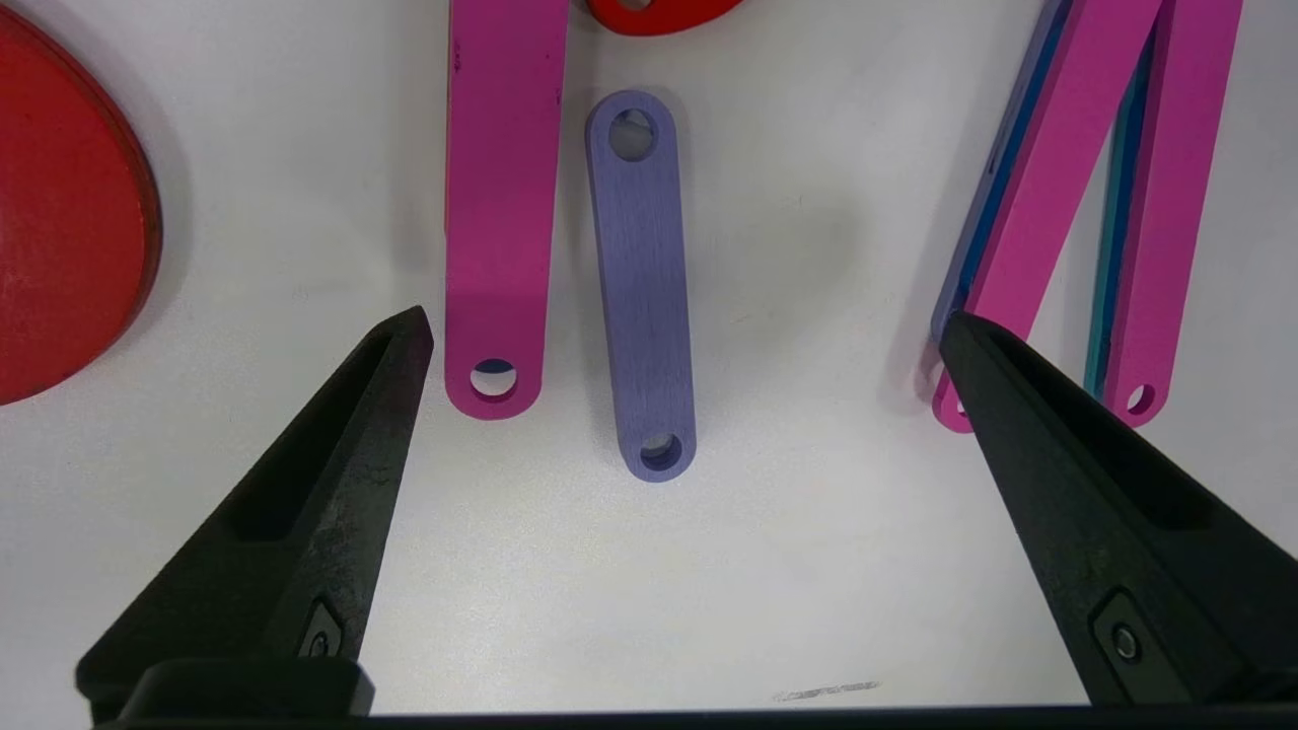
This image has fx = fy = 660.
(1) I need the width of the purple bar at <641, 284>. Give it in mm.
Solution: 19 mm
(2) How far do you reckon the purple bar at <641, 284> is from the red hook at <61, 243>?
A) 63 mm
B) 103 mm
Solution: B
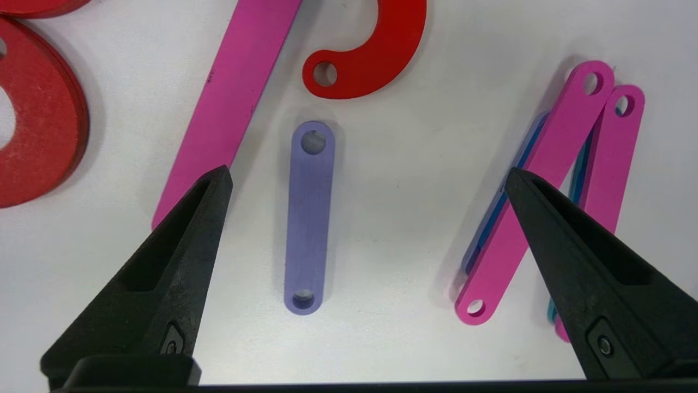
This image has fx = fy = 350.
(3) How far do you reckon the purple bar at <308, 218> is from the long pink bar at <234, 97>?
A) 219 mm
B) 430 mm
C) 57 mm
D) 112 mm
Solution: C
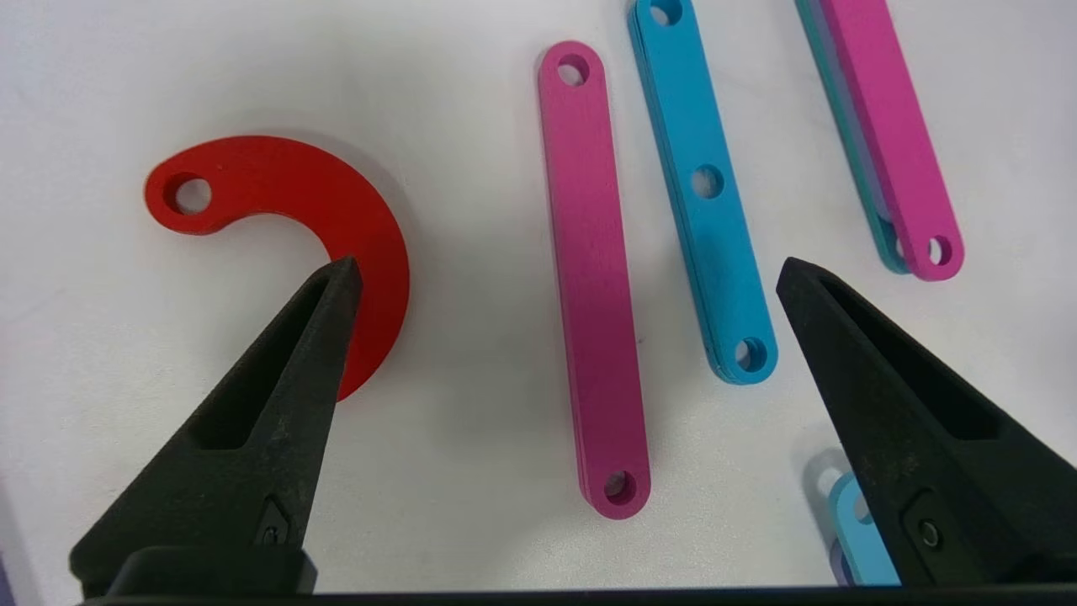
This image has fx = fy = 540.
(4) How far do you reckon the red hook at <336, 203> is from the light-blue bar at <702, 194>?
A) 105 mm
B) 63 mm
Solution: A
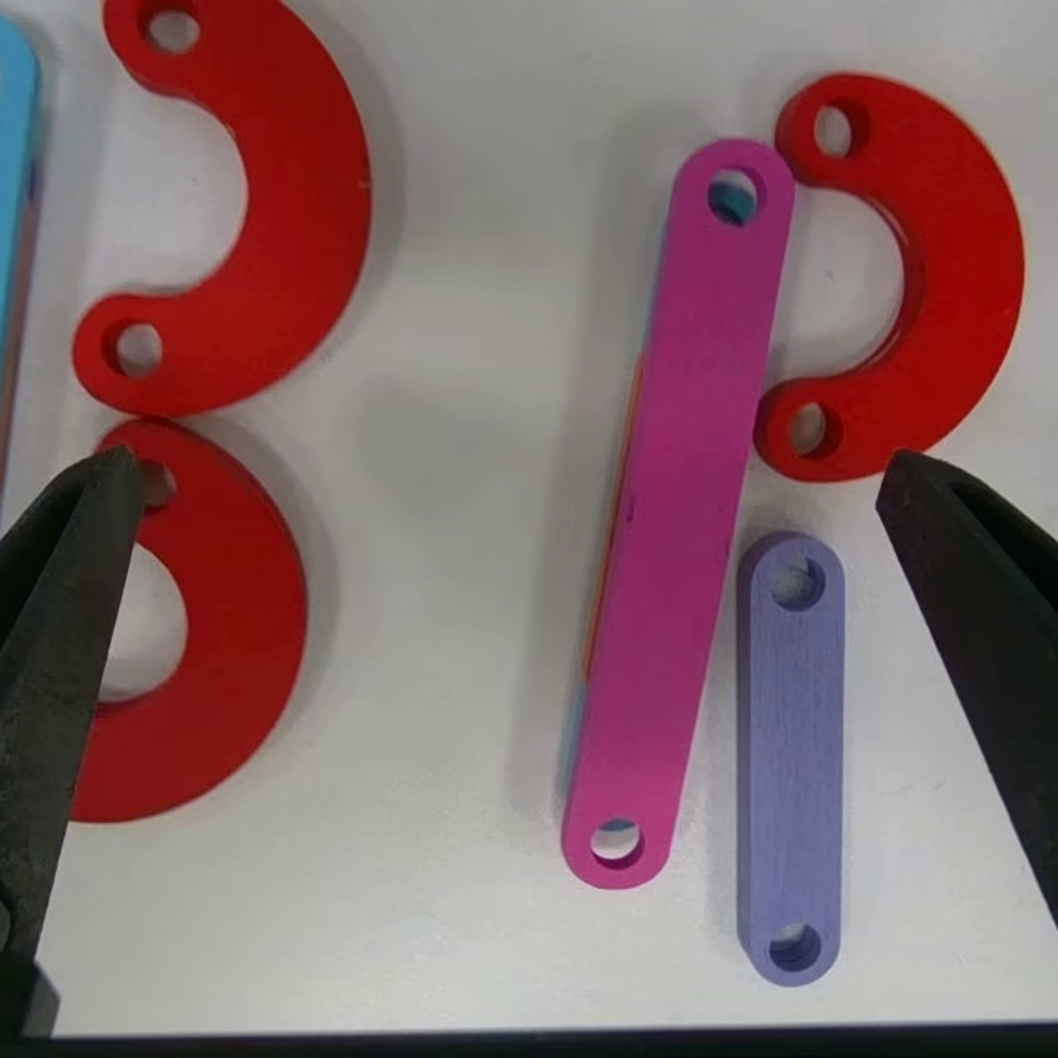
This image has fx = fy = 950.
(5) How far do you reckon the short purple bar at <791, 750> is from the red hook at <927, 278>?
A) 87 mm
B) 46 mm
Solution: A
